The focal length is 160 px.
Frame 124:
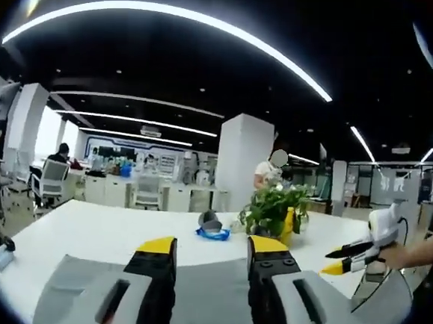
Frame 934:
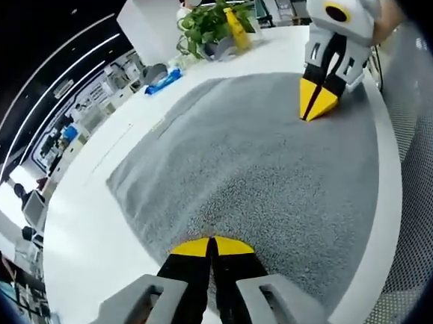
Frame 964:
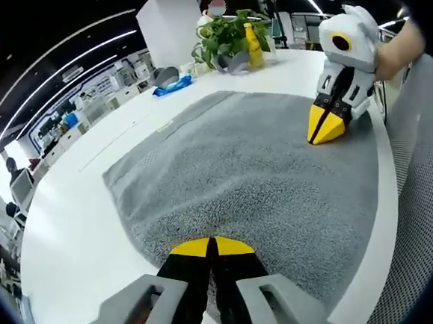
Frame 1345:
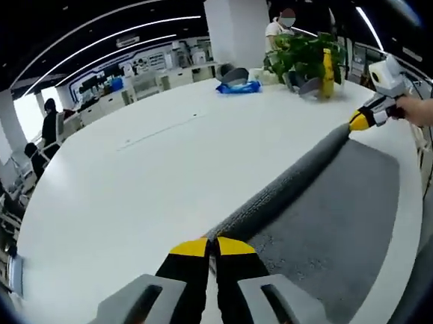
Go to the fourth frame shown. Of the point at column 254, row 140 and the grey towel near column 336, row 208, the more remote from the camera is the point at column 254, row 140.
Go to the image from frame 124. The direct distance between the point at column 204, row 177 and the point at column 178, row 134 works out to 246 centimeters.
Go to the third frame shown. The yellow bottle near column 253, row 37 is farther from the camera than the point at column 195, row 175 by 30 centimeters.
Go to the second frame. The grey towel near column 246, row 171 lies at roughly 15 centimeters from the camera.
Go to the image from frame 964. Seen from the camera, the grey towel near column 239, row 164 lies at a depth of 18 centimeters.
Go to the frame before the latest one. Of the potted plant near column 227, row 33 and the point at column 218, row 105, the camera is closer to the point at column 218, row 105.
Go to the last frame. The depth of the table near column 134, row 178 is 25 centimeters.
